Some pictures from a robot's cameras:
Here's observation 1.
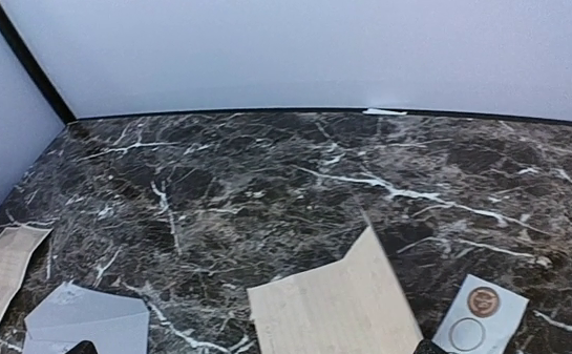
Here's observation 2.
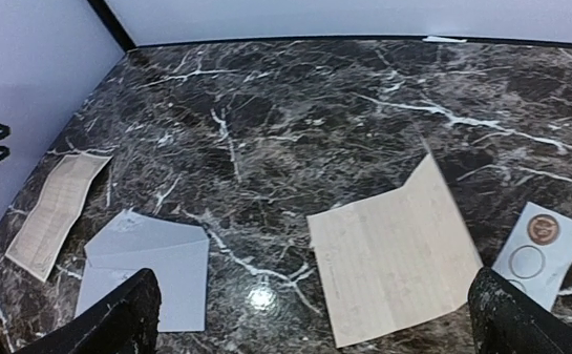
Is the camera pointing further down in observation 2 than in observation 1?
Yes

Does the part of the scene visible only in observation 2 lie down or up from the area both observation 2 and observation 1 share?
Down

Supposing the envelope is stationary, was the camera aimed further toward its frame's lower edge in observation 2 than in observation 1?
Yes

